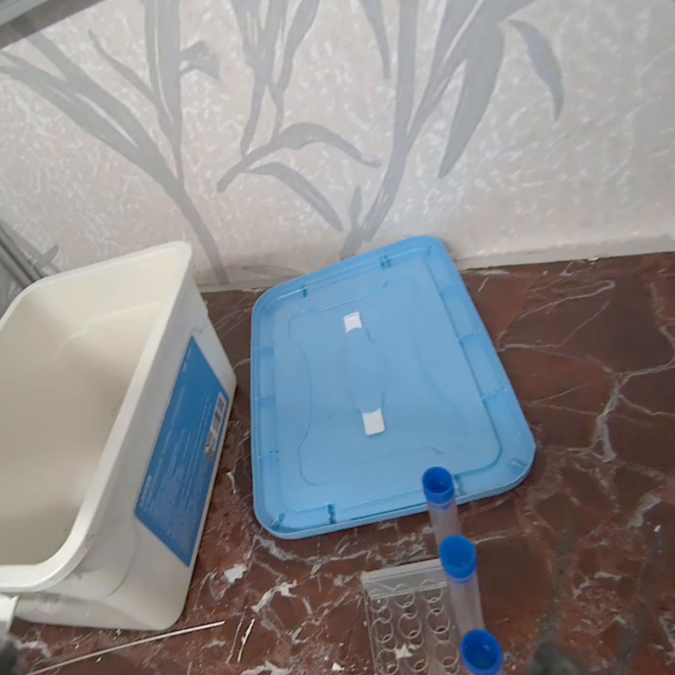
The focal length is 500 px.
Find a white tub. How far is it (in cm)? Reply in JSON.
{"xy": [24, 520], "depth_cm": 52.2}
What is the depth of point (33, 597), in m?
0.379
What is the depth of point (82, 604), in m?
0.385
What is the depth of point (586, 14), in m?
0.418
